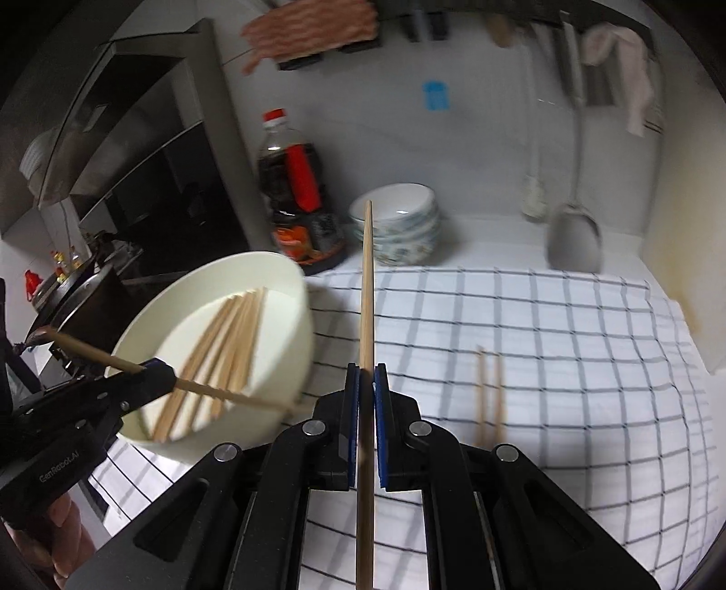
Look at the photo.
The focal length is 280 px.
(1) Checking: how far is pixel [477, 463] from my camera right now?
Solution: Looks like 0.069 meters.
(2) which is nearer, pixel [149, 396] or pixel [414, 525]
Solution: Pixel [149, 396] is nearer the lens.
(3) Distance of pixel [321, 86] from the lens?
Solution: 0.320 meters, roughly.
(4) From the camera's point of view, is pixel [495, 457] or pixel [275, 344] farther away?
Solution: Pixel [275, 344] sits farther back.
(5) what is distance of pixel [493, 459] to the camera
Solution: About 0.064 meters from the camera.
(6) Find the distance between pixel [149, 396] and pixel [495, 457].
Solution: Best guess: 0.160 meters.
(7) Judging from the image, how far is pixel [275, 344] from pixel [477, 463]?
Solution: My estimate is 0.264 meters.
